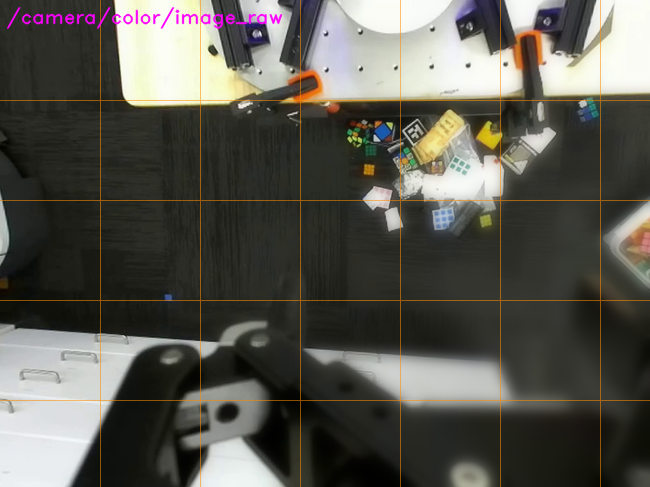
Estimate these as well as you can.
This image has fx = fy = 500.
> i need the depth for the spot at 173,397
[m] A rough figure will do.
0.1 metres
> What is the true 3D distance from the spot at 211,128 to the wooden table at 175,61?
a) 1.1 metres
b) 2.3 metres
a)
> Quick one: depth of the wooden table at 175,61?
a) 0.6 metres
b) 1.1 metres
a)
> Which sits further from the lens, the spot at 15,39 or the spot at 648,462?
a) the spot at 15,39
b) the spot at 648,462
a)
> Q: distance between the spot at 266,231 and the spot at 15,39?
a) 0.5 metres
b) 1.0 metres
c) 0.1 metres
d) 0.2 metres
b)
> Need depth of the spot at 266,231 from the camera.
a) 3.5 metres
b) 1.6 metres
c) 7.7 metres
b)
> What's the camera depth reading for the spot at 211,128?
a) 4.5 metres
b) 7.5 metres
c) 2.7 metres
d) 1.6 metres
d)
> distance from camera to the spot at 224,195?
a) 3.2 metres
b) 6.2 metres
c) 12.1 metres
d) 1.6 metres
d)
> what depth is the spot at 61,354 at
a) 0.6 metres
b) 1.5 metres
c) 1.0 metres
b)
